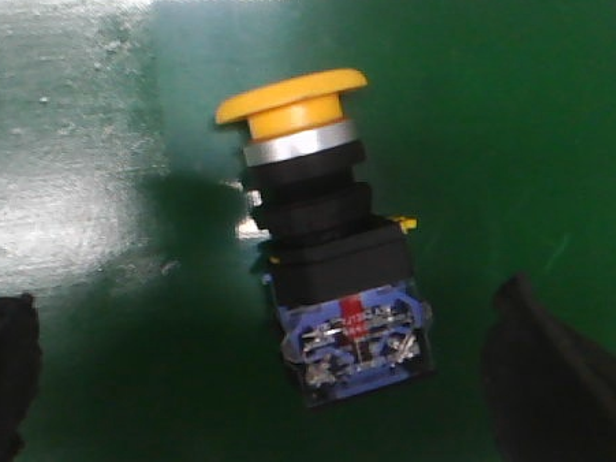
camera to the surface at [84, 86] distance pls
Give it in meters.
0.176 meters

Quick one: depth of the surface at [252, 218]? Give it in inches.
7.2 inches

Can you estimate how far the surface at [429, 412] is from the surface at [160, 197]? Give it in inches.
3.8 inches

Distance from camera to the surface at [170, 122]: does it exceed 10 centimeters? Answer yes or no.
yes

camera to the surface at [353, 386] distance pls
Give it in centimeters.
16.7 centimeters

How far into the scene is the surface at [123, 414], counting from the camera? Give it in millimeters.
181 millimeters

